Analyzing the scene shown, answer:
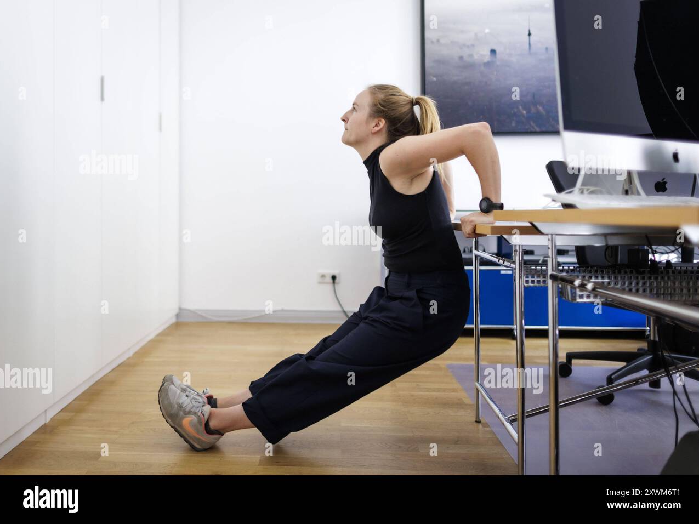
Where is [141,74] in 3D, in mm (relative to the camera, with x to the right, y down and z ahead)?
(-1077, -971, 2786)

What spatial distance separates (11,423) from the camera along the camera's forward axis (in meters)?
1.55

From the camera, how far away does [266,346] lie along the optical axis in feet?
9.59

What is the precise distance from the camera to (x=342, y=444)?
1659 mm

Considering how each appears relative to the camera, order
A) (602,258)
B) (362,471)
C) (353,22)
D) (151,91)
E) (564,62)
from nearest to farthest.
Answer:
1. (564,62)
2. (362,471)
3. (602,258)
4. (151,91)
5. (353,22)

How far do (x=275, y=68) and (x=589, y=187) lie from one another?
284cm

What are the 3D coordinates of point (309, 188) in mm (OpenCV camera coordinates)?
(-266, -489, 3572)

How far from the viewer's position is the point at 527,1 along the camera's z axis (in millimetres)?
3491

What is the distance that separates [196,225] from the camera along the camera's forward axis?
3591 mm

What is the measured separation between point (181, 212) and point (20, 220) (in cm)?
200

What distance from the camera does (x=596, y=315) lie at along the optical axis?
3142mm

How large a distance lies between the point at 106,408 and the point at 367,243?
6.65ft

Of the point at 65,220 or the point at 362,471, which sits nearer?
the point at 362,471

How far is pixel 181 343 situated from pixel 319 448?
5.17 ft

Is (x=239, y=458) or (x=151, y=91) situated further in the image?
(x=151, y=91)

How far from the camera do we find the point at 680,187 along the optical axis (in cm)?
128

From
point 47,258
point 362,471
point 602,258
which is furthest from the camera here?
point 602,258

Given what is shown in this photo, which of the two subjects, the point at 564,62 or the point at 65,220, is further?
the point at 65,220

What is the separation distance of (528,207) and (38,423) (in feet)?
9.75

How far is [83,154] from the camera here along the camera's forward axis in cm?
209

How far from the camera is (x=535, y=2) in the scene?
3.49 m

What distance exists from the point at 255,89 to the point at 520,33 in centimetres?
177

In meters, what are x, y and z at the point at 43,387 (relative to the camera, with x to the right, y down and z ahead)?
(-0.99, 0.40, 1.74)
